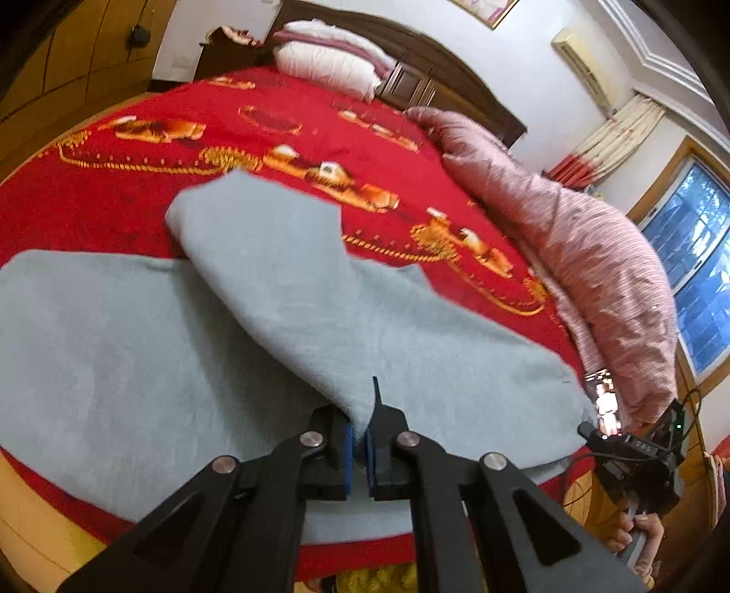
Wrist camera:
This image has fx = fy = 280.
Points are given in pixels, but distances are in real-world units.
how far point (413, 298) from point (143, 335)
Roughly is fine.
21 cm.

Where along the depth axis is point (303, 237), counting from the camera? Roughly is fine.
23 cm.

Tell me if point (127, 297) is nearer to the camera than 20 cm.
Yes.

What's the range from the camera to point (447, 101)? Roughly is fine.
154 cm.

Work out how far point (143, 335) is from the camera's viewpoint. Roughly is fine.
13 cm.

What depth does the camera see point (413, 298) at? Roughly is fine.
24 cm.

